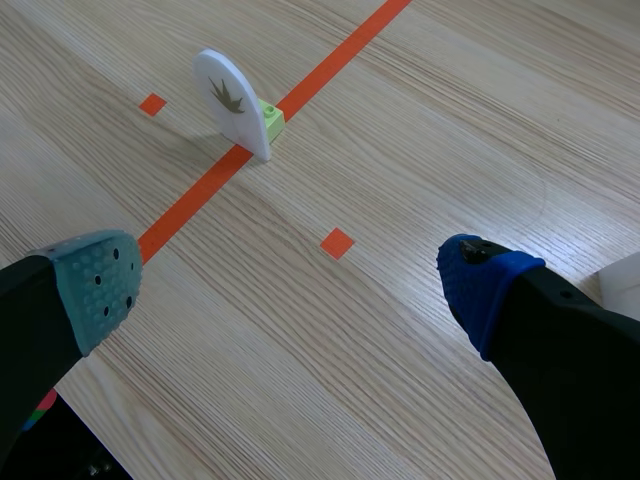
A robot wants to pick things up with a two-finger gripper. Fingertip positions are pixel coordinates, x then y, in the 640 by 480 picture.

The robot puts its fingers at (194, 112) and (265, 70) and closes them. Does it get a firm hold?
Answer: Yes

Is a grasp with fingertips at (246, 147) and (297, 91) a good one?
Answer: No

